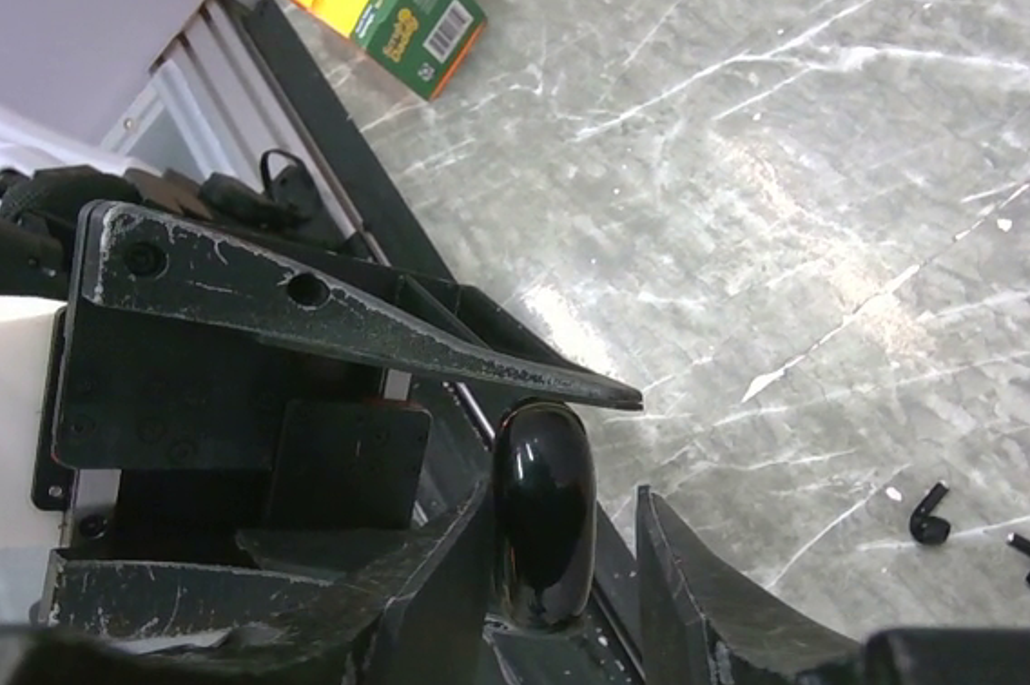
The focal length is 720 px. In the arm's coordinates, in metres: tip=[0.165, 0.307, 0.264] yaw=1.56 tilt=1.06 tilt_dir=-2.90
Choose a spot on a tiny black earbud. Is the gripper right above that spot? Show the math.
Tiny black earbud: at (929, 531)
Spot straight below the gripper: (565, 508)
Offset right in the picture ≈ 0.072 m
Offset up in the picture ≈ -0.010 m
Picture right, in the arm's axes = (cos(yaw), sin(yaw)) = (cos(1.56), sin(1.56)) = (0.011, 1.000)
Picture up, in the arm's axes = (-sin(yaw), cos(yaw)) = (-1.000, 0.011)
Move = offset right · picture right + offset up · picture up = 0.072 · (0.011, 1.000) + (-0.010) · (-1.000, 0.011) = (0.011, 0.072) m
New position = tip + move = (0.165, 0.307) + (0.011, 0.072) = (0.176, 0.379) m
Length of the move = √(0.011² + 0.072²) = 0.073 m
Lined up (within 0.02 m)? 0.073 ≥ 0.02, so no
